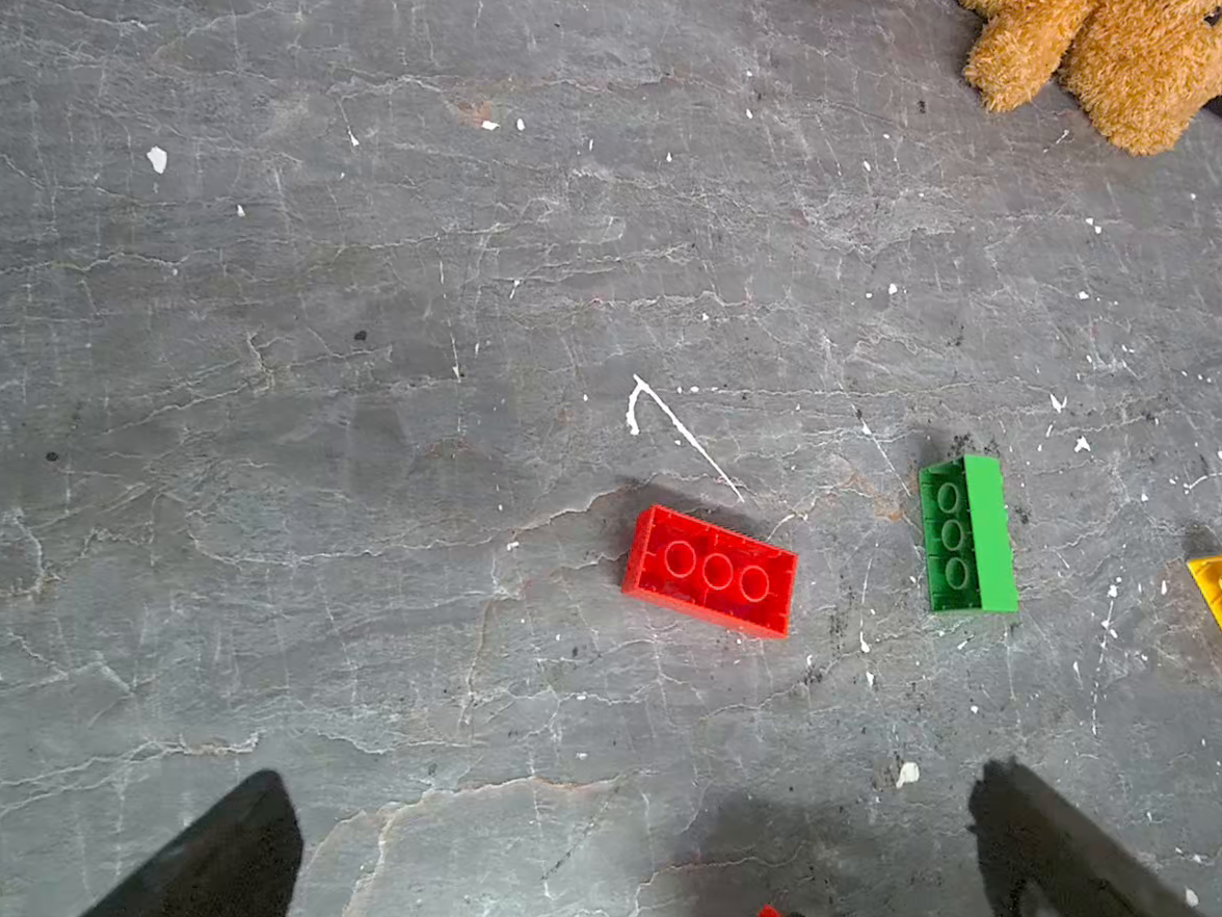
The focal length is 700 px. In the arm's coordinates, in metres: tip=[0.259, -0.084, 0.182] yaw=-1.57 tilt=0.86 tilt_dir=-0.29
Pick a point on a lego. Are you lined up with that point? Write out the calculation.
Lego: at (699, 570)
Spot straight below the gripper: (489, 743)
Offset right in the image ≈ 0.074 m
Offset up in the image ≈ 0.056 m
Image right, in the arm's axes = (cos(yaw), sin(yaw)) = (cos(-1.57), sin(-1.57)) = (0.001, -1.000)
Image up, in the arm's axes = (-sin(yaw), cos(yaw)) = (1.000, 0.001)
Move = offset right × image right + offset up × image up = 0.074 × (0.001, -1.000) + 0.056 × (1.000, 0.001) = (0.056, -0.074) m
Target = tip + move = (0.259, -0.084) + (0.056, -0.074) = (0.315, -0.158) m
Length of the move = √(0.056² + (-0.074)²) = 0.093 m
Lined up (within 0.02 m)? 0.093 ≥ 0.02, so no
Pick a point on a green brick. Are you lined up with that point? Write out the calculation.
Green brick: at (970, 557)
Spot straight below the gripper: (489, 743)
Offset right in the image ≈ 0.203 m
Offset up in the image ≈ 0.067 m
Image right, in the arm's axes = (cos(yaw), sin(yaw)) = (cos(-1.57), sin(-1.57)) = (0.001, -1.000)
Image up, in the arm's axes = (-sin(yaw), cos(yaw)) = (1.000, 0.001)
Move = offset right × image right + offset up × image up = 0.203 × (0.001, -1.000) + 0.067 × (1.000, 0.001) = (0.067, -0.203) m
Target = tip + move = (0.259, -0.084) + (0.067, -0.203) = (0.326, -0.287) m
Length of the move = √(0.067² + (-0.203)²) = 0.214 m
Lined up (within 0.02 m)? 0.214 ≥ 0.02, so no
